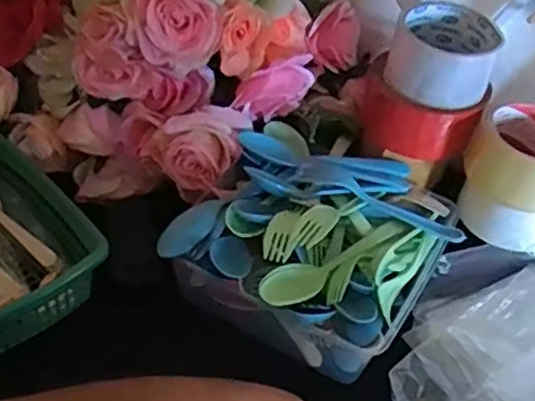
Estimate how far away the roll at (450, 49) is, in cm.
56.3
